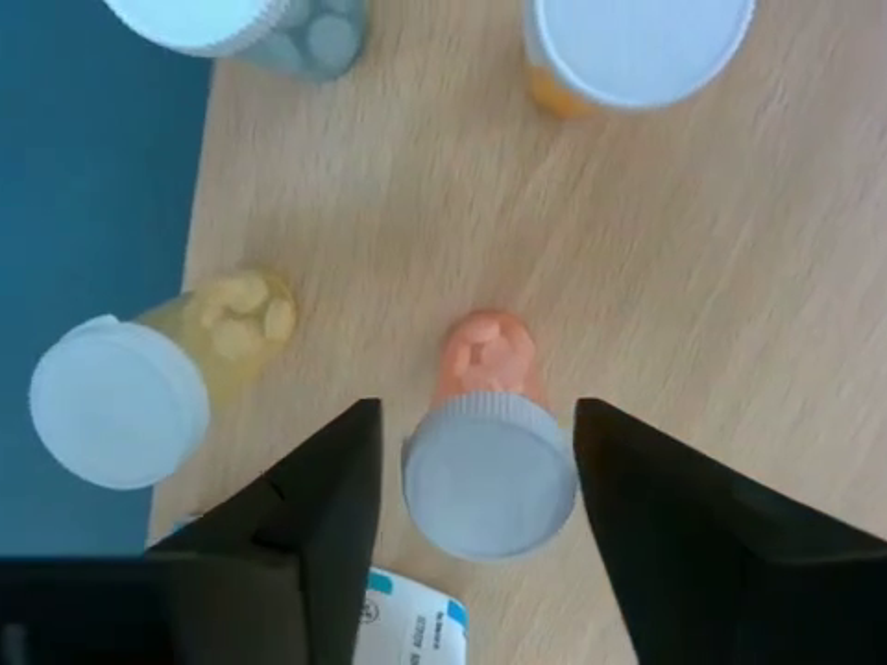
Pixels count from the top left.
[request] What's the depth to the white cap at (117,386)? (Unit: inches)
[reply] 4 in or so.
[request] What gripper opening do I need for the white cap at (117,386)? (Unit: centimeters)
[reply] roughly 3 cm
